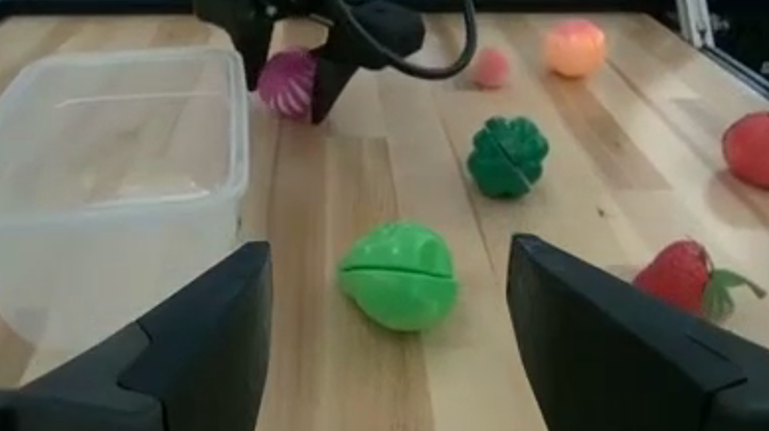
1. To shift a digital zoom from framing the round red toy fruit at pixel column 766, row 139 to framing the dark green toy pepper at pixel column 511, row 145, which horizontal direction must the view pan in the image, left or right?
left
2. To decrease the gap between the round red toy fruit at pixel column 766, row 139 and the dark green toy pepper at pixel column 511, row 145 by moving only the round red toy fruit at pixel column 766, row 139, do I sweep it right or left in the image?
left
